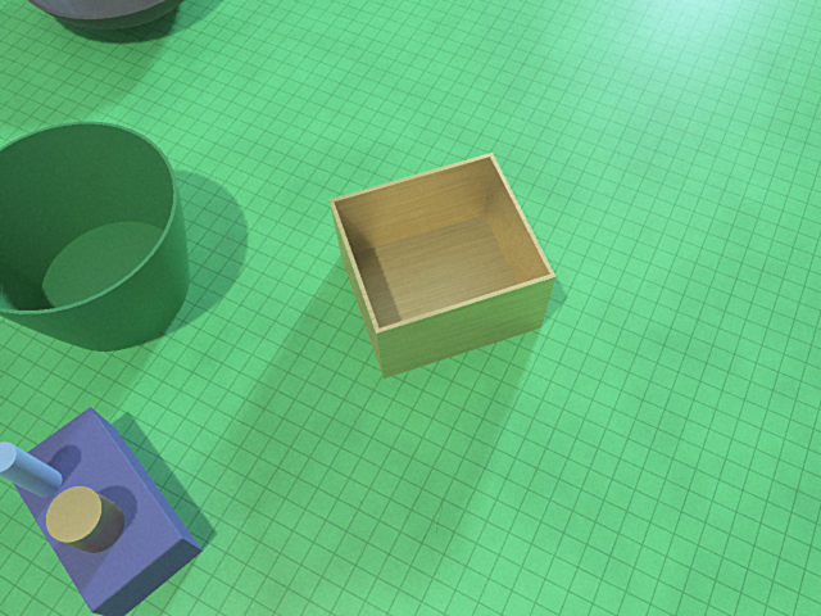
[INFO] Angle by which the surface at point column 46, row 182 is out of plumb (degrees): 12
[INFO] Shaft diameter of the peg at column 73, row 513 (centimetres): 2
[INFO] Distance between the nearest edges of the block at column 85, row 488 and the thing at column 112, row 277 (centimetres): 3
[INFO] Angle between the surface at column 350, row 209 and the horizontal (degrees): 90
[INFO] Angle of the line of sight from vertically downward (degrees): 29
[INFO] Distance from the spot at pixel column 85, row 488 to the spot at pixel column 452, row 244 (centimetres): 20
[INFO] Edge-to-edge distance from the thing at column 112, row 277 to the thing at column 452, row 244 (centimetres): 7
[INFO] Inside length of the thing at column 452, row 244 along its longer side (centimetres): 8
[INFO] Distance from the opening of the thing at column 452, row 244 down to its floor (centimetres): 5
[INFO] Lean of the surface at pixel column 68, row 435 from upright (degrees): 90
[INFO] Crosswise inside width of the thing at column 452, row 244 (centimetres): 7
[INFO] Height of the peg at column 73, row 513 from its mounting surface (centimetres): 2
